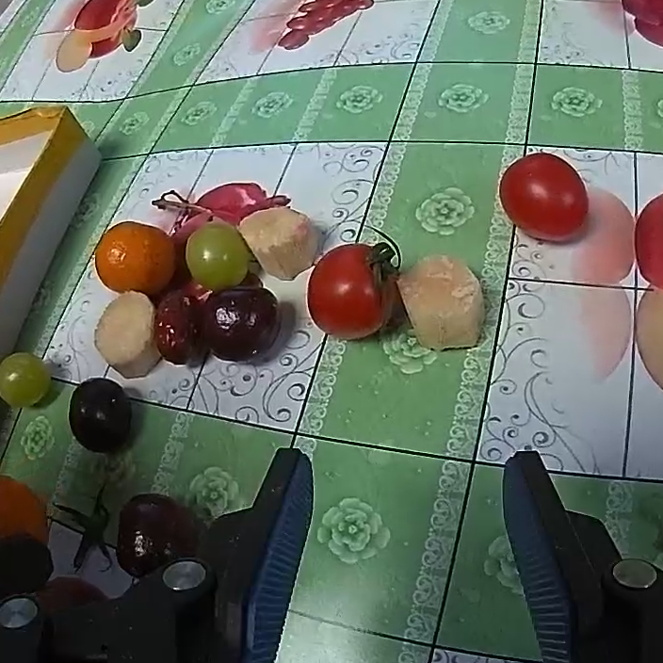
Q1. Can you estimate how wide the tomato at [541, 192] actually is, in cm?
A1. 3.3 centimeters.

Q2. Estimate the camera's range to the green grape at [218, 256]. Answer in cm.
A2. 21.4 centimeters.

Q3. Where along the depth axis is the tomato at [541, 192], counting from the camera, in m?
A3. 0.192 meters.

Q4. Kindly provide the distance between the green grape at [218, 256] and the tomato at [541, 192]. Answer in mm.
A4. 122 millimeters.

